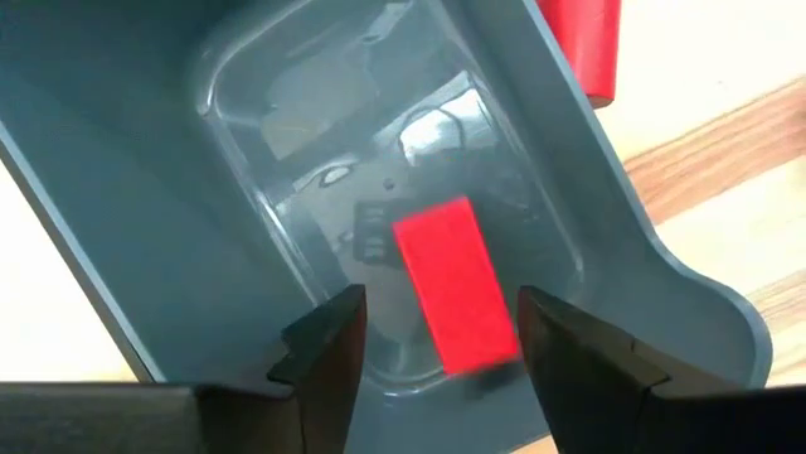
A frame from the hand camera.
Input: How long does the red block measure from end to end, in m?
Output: 0.062 metres, roughly.
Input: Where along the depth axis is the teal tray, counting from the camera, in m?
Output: I'd estimate 0.143 metres.
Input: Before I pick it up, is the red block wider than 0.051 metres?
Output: no
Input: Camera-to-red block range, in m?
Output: It's about 0.148 metres away.
